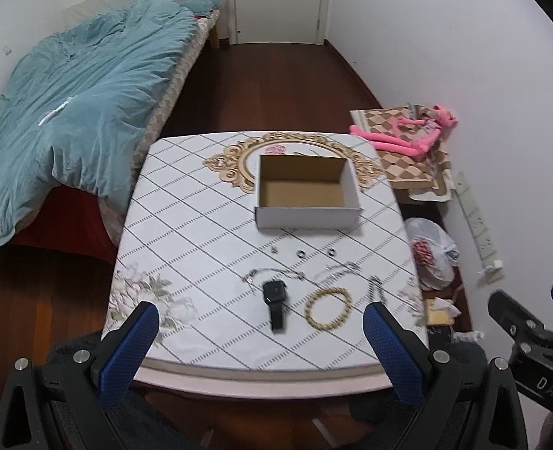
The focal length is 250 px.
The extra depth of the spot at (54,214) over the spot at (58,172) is 11 centimeters.
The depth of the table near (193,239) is 43 centimeters.
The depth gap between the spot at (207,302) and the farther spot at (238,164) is 15 centimeters.
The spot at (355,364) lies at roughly 34 centimeters from the camera.
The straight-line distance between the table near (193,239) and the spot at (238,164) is 20 centimeters.
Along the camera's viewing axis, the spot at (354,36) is 142 centimeters out.
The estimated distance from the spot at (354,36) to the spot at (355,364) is 203 centimeters.
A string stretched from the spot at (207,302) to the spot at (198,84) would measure 166 centimeters.
